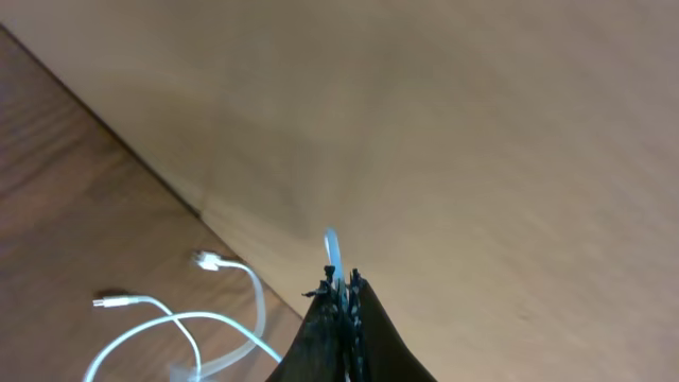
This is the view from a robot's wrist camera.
Q: depth of pixel (246,284)
A: 18 inches
B: 13 inches
A: B: 13 inches
Q: what is distance of pixel (421,134) to the camera
A: 4 inches
B: 5 inches
A: B: 5 inches
Q: Camera-wise, pixel (280,221) or pixel (587,109), which is closer?
A: pixel (587,109)
B: pixel (280,221)
A: A: pixel (587,109)
